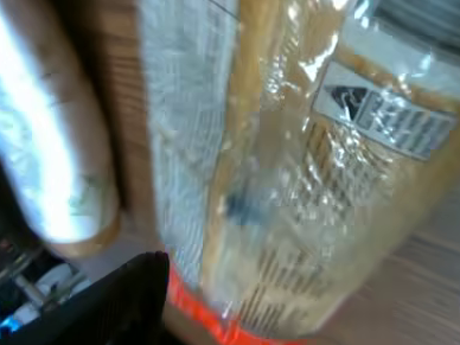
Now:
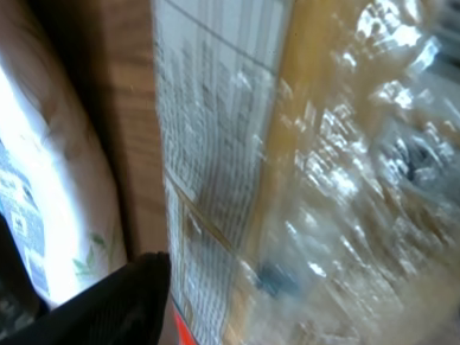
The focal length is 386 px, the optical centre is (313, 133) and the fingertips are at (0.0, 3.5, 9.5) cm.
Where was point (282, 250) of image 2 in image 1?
[247, 182]
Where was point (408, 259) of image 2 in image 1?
[353, 190]
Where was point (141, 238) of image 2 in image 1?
[133, 185]
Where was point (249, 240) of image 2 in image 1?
[220, 173]
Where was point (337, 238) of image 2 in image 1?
[293, 172]
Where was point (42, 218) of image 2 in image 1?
[38, 159]
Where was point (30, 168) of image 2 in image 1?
[26, 110]
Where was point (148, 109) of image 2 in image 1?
[134, 56]
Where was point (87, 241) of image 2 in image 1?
[81, 182]
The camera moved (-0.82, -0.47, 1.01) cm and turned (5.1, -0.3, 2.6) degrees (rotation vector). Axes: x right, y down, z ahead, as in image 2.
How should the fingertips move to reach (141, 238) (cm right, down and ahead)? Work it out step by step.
Match in image 1: (133, 185)
Lens distortion: small, but the shift is too small to rely on once the turn is undone
Depth by eye ≈ 21.3 cm
Right of the camera = (x − centre x) × depth ÷ focal length = (141 − 313) × 21.3 ÷ 386 = -9.5 cm
Down from the camera = (y − centre y) × depth ÷ focal length = (238 − 133) × 21.3 ÷ 386 = 5.8 cm
From the fingertips = (right, down, depth) − fingertips = (-9.5, 5.8, 21.3) − (0.0, 3.5, 9.5) = (-9.5, 2.3, 11.8) cm
Would closing now pinch that exact spot? no
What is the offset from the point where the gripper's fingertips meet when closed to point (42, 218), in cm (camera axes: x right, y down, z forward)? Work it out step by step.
Match in image 1: (38, 159)
Lens distortion: small, but the shift is too small to rely on once the turn is undone
Depth by eye ≈ 17.6 cm
Right of the camera = (x − centre x) × depth ÷ focal length = (42 − 313) × 17.6 ÷ 386 = -12.4 cm
Down from the camera = (y − centre y) × depth ÷ focal length = (218 − 133) × 17.6 ÷ 386 = 3.9 cm
From the fingertips = (right, down, depth) − fingertips = (-12.4, 3.9, 17.6) − (0.0, 3.5, 9.5) = (-12.4, 0.4, 8.1) cm
Would closing now pinch that exact spot? no
